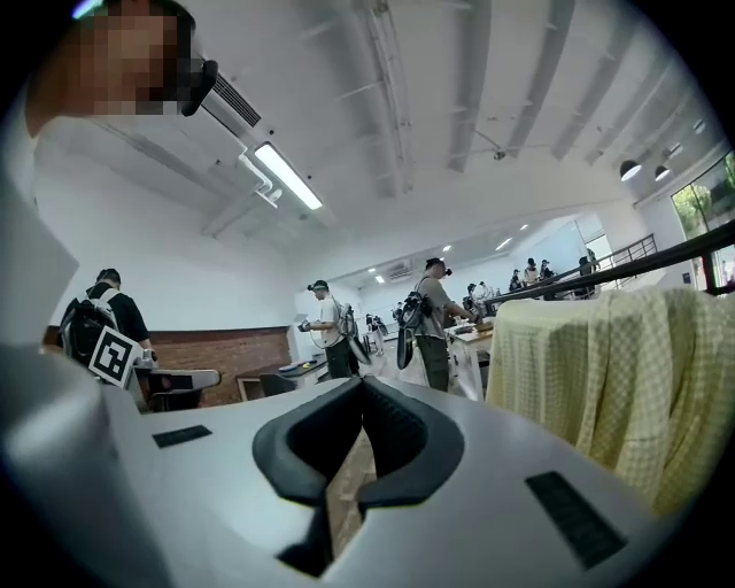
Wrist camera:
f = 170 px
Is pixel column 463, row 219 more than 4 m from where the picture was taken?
nope
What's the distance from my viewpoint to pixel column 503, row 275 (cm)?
about 504 cm
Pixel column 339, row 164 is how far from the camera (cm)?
about 232 cm
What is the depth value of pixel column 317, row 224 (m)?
about 3.51 m
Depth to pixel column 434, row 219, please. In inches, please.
about 122 in
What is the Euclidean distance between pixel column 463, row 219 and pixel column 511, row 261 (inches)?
about 151 in
